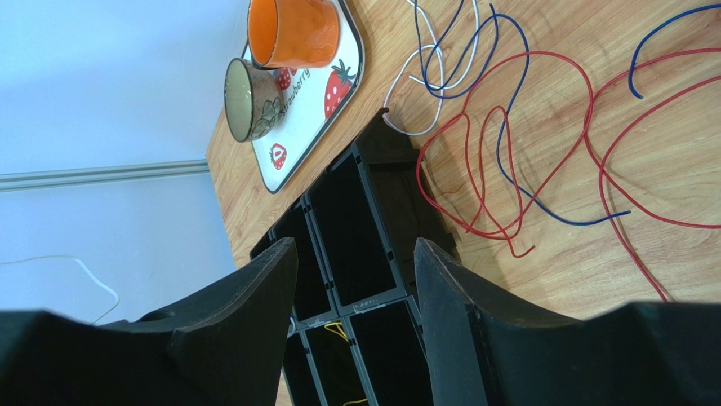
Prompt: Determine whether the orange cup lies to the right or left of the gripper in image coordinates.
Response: Left.

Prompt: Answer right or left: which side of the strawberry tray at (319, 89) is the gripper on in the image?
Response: Right.

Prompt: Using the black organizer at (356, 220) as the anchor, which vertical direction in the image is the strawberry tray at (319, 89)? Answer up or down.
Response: Up.

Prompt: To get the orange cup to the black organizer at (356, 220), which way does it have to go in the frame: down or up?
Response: Down.

